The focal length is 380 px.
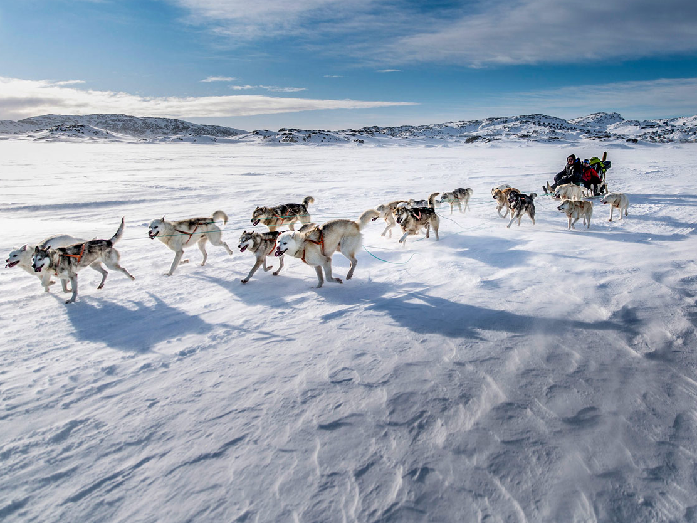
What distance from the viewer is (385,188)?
16800 mm

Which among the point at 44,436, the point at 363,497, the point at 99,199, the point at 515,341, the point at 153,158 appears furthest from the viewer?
the point at 153,158

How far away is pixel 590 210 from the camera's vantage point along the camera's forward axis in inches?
383

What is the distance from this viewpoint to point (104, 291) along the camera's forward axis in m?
6.15

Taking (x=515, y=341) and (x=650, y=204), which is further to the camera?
(x=650, y=204)

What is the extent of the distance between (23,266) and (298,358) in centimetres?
506

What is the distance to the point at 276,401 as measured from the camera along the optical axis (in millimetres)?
3335

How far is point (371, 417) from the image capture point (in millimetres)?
3085

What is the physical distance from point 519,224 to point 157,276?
907 cm

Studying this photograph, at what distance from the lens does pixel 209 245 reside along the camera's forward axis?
381 inches

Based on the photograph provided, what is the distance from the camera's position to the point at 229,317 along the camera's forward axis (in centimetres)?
512

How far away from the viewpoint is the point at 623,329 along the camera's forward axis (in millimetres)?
4414

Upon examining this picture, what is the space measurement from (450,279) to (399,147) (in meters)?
52.2

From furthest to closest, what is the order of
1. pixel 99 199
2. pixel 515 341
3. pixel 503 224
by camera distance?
1. pixel 99 199
2. pixel 503 224
3. pixel 515 341

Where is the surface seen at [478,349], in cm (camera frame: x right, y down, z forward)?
(139, 95, 407)

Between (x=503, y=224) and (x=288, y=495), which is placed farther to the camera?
(x=503, y=224)

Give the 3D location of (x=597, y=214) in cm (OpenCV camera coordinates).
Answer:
(754, -143, 1163)

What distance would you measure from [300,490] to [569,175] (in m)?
14.4

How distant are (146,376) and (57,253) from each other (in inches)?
131

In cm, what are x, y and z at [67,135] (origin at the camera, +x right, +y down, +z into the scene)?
(-5832, -2617, 7700)

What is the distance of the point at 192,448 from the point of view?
287 cm

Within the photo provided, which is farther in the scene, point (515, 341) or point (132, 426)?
point (515, 341)

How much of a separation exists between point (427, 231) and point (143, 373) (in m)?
6.99
